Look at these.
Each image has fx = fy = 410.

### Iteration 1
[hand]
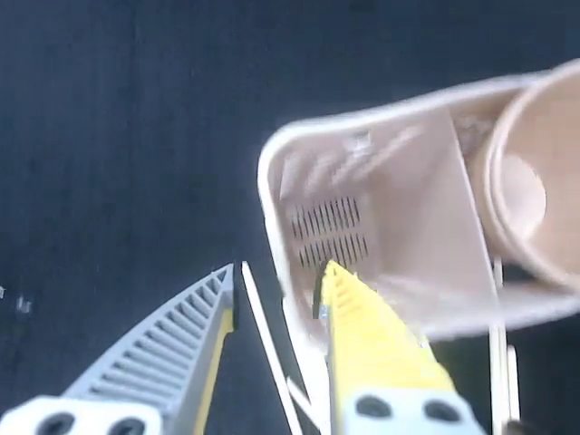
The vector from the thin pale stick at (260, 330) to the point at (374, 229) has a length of 10.3 cm.
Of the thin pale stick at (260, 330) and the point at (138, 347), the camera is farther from the thin pale stick at (260, 330).
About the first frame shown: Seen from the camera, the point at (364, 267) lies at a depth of 27.9 cm.

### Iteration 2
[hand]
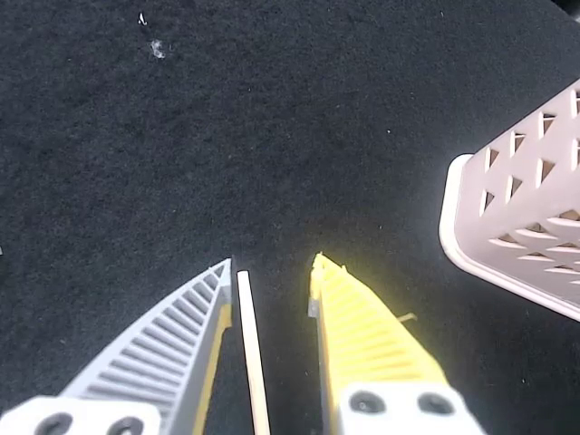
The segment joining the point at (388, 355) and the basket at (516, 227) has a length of 11.6 cm.
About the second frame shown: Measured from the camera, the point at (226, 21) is 24.1 cm away.
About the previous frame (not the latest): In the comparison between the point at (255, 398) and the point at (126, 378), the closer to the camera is the point at (126, 378).
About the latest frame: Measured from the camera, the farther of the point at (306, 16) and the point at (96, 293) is the point at (306, 16).
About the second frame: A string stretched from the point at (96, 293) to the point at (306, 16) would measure 20.2 cm.
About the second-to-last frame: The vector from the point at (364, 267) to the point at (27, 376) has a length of 24.0 cm.
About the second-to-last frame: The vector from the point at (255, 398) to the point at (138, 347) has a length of 20.6 cm.
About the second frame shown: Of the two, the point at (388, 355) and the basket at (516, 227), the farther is the basket at (516, 227).
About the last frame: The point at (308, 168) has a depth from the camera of 21.6 cm.
